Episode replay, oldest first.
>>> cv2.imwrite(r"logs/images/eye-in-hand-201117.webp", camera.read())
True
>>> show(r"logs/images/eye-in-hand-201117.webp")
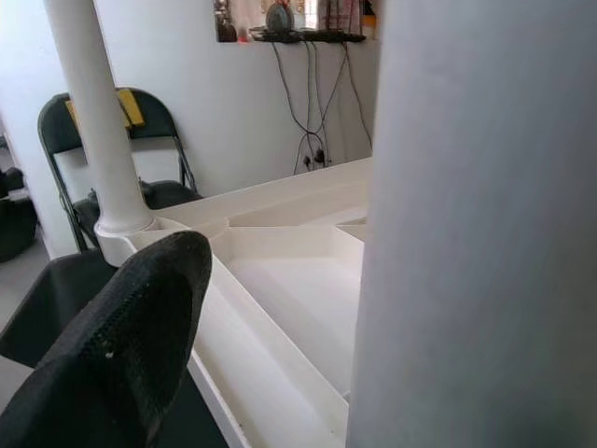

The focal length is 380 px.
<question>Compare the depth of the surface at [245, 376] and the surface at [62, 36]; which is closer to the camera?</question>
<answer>the surface at [245, 376]</answer>
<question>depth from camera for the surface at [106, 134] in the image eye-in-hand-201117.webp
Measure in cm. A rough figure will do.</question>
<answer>around 36 cm</answer>
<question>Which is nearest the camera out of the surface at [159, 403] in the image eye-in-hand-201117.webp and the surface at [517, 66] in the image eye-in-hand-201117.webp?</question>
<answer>the surface at [517, 66] in the image eye-in-hand-201117.webp</answer>
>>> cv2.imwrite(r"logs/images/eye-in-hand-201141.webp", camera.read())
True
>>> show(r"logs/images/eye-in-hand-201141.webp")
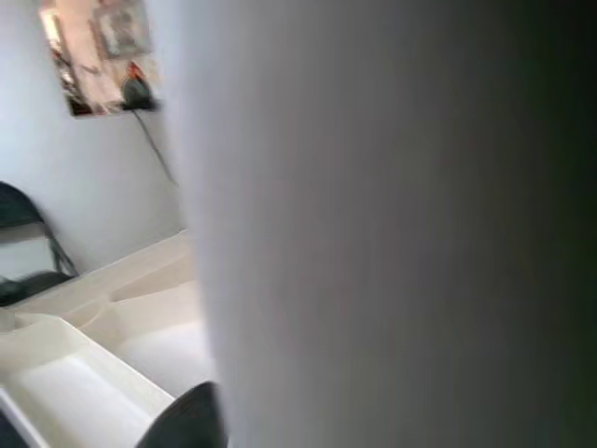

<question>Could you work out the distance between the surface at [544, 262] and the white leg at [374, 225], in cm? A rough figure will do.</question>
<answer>around 3 cm</answer>
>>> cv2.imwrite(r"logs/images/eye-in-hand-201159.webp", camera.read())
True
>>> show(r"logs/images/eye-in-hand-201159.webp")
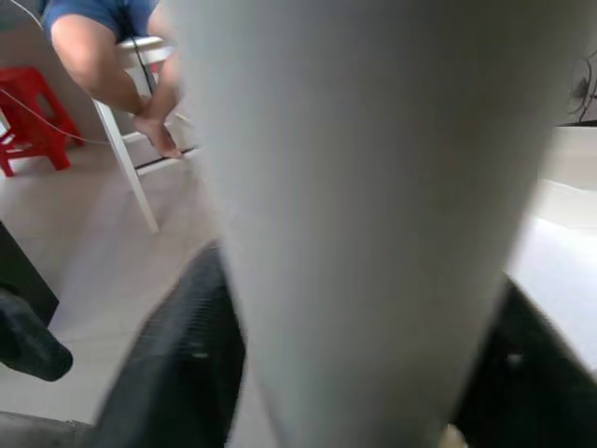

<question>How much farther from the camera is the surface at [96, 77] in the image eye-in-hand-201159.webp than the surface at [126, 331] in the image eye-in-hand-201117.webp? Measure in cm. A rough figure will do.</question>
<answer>80 cm</answer>
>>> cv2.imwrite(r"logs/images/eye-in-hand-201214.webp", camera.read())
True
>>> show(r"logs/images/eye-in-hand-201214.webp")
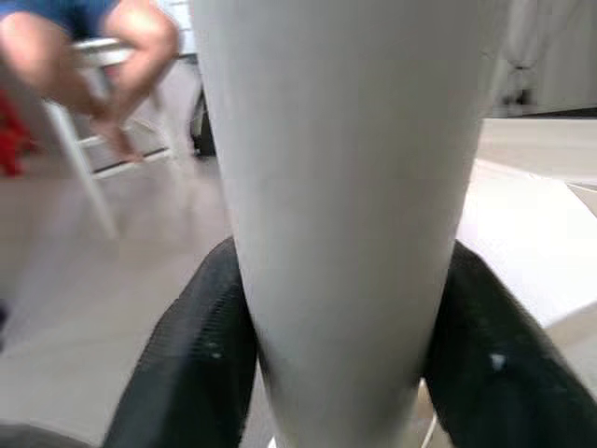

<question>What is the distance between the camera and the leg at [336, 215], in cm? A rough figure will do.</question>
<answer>around 5 cm</answer>
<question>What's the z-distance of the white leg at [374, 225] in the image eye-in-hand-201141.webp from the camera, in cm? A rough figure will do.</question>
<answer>around 6 cm</answer>
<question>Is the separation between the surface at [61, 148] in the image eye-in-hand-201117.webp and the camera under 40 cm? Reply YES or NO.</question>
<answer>NO</answer>
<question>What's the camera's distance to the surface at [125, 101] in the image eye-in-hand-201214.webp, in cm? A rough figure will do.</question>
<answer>around 102 cm</answer>
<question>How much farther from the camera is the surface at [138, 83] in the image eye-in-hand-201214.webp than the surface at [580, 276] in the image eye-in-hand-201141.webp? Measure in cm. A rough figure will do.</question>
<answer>93 cm</answer>
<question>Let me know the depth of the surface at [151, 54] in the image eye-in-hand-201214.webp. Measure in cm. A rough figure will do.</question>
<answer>around 95 cm</answer>
